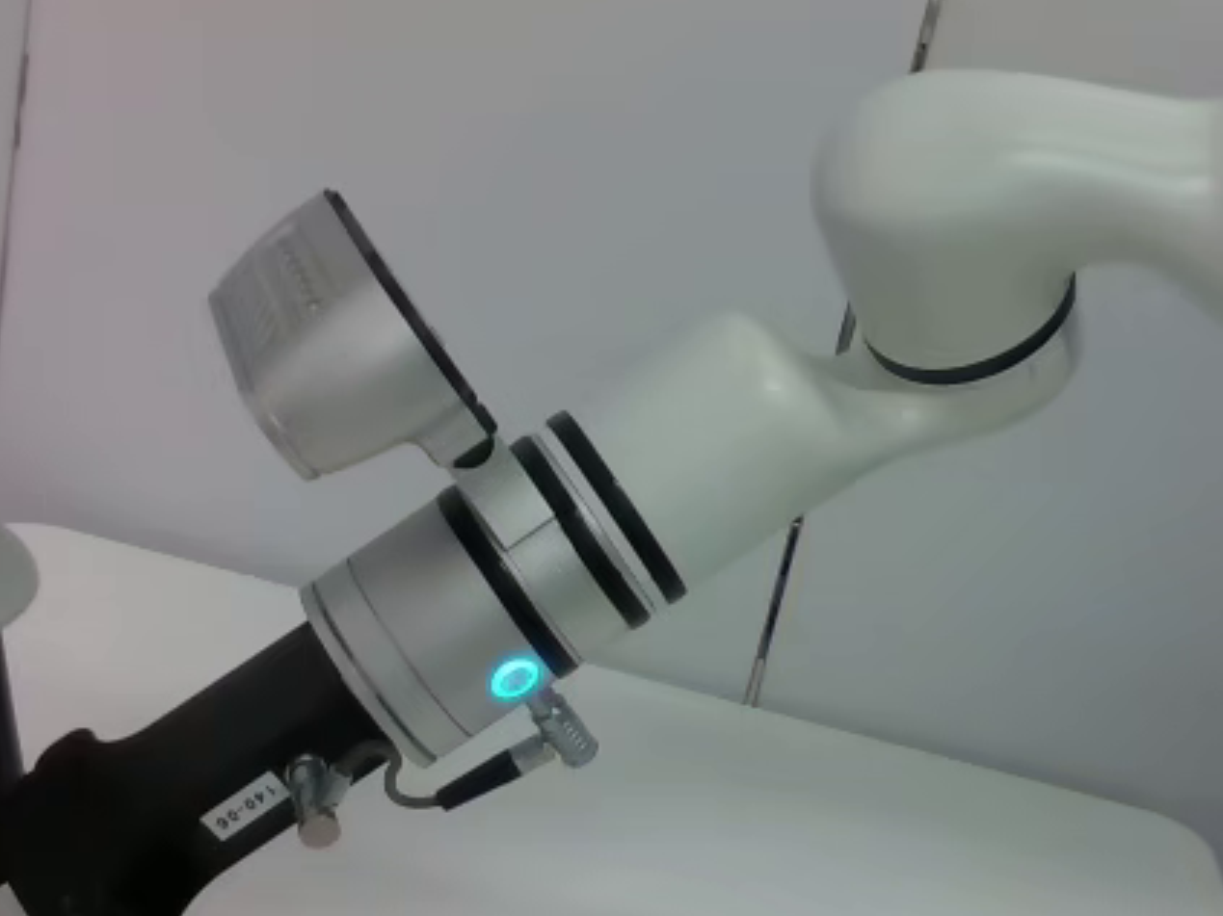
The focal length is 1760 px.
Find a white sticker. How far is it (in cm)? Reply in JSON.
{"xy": [258, 796], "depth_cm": 41.9}
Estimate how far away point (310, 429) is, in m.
0.386
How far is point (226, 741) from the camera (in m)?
0.417
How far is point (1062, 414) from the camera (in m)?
0.781
